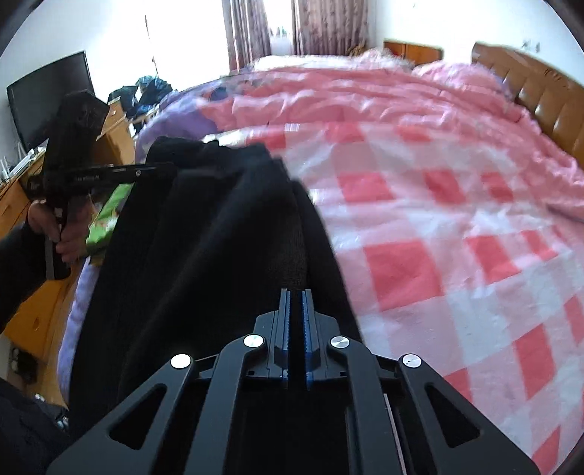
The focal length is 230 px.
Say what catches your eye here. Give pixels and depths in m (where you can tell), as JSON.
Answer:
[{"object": "wooden dresser", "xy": [39, 312]}, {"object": "pants", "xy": [217, 254], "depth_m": 0.150}, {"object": "TV", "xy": [41, 100]}]

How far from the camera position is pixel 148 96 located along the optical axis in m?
2.158

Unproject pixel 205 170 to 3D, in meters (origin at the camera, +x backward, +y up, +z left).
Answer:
(-0.210, 0.066, 0.085)

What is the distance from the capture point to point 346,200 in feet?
0.758

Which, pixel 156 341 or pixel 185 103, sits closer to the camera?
pixel 156 341

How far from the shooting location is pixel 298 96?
0.472 m

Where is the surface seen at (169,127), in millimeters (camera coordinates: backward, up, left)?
(-477, 276, 306)

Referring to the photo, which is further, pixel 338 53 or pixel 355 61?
pixel 338 53

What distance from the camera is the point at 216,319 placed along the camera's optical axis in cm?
13.2

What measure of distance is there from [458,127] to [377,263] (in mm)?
454

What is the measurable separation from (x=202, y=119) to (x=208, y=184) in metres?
0.391

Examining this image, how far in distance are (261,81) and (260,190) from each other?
1.987 feet

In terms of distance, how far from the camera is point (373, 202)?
0.740 ft

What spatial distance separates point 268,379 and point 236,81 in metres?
0.791

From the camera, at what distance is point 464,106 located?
23.64 inches

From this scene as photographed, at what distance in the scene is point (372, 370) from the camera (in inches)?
2.36

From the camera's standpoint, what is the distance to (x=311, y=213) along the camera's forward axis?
18.6 cm

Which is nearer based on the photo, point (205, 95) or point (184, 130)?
point (184, 130)
